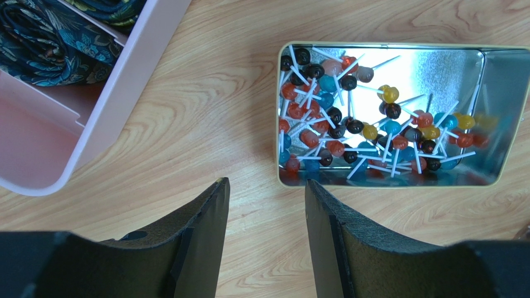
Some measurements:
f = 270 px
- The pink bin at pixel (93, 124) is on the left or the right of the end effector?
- left
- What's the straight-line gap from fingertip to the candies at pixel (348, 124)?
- 13.2 cm
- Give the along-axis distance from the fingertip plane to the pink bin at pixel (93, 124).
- 3.9 cm
